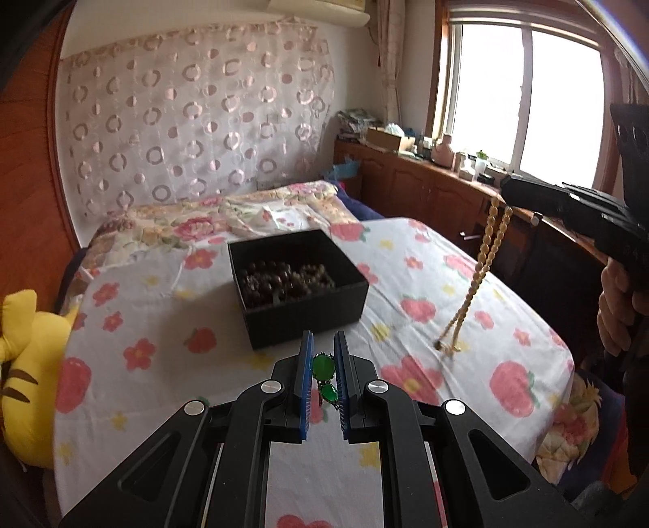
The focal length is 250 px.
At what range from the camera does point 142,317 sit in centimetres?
25.2

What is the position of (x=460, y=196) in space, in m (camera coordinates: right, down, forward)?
(0.796, -0.466, 1.249)

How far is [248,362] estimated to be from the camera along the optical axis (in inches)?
8.97

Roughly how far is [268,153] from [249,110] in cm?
42.1

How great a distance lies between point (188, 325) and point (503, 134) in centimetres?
206.6

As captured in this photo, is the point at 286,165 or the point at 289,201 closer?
the point at 289,201

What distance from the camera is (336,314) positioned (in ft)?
0.849

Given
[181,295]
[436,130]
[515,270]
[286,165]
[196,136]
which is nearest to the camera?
[181,295]

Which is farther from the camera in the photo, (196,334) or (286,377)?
(196,334)

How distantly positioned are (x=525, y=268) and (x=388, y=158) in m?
1.322

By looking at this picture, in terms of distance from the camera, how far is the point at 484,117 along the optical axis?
131.3 cm

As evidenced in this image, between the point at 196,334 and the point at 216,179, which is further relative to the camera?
the point at 216,179

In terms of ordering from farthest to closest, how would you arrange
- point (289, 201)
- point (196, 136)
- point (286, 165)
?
1. point (286, 165)
2. point (196, 136)
3. point (289, 201)

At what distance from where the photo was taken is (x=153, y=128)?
1.294m

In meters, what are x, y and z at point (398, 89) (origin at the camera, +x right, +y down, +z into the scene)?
(0.670, -1.684, 1.712)

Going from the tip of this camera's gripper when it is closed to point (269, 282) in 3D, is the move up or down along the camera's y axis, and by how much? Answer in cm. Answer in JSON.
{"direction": "up", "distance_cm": 2.7}

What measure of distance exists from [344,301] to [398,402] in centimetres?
18.4

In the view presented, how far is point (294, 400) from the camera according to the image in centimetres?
7.5

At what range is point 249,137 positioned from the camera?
1753 mm

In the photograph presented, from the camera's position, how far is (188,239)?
0.899 m

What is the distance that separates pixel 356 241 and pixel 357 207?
89.5 cm

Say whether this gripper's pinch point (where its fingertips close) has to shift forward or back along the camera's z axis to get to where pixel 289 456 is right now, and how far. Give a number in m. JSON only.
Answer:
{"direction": "forward", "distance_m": 0.028}

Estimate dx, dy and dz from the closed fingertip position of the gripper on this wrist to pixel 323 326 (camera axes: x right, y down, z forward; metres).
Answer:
(0.000, 0.018, 0.131)

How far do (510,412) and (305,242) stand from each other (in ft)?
1.094

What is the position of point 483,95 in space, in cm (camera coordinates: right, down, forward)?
(121.7, -137.9, 122.6)

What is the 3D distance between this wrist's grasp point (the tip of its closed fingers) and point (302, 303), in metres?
0.099

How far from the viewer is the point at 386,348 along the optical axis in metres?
0.255
